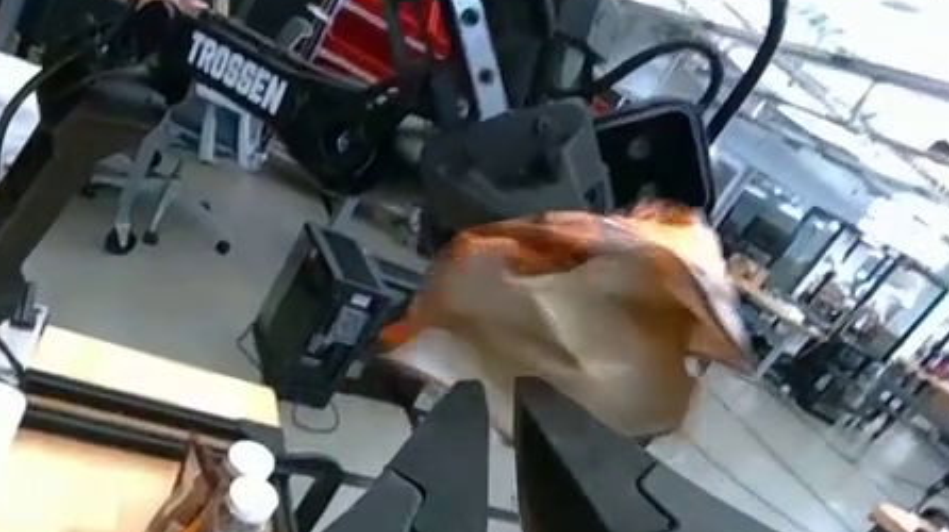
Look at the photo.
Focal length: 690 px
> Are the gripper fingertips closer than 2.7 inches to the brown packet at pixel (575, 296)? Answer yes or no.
Yes.
